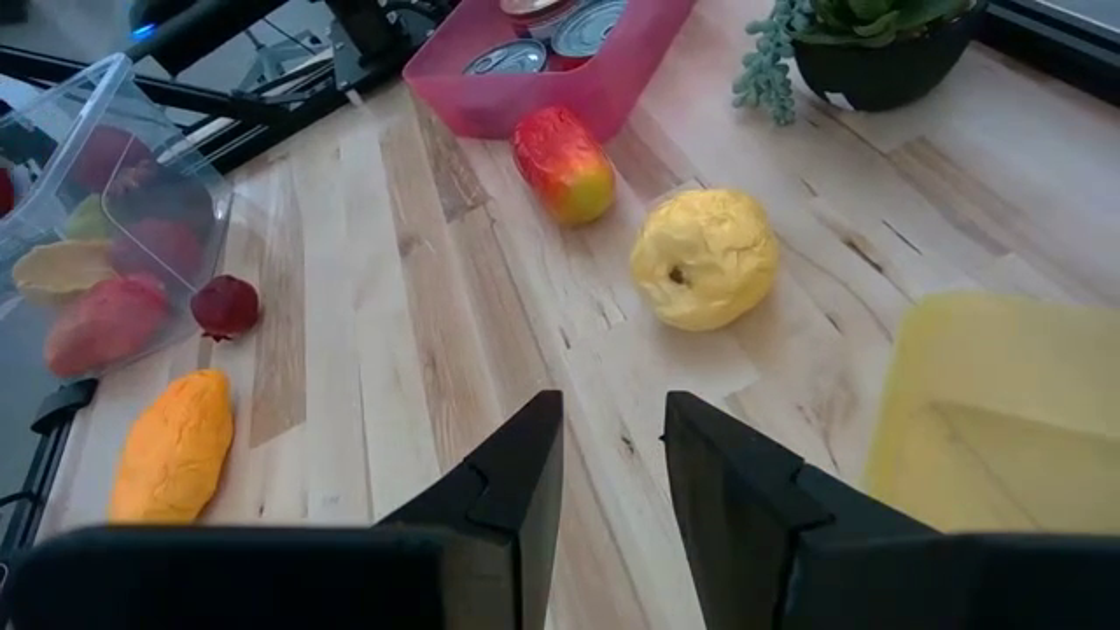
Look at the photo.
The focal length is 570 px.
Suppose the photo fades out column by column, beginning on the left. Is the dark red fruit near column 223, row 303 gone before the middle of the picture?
Yes
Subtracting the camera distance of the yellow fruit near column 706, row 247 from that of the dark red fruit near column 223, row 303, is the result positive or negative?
Positive
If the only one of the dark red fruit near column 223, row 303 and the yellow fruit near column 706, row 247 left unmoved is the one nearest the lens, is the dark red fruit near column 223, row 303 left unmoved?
No
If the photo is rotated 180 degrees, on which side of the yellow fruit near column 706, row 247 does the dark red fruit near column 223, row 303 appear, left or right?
Right
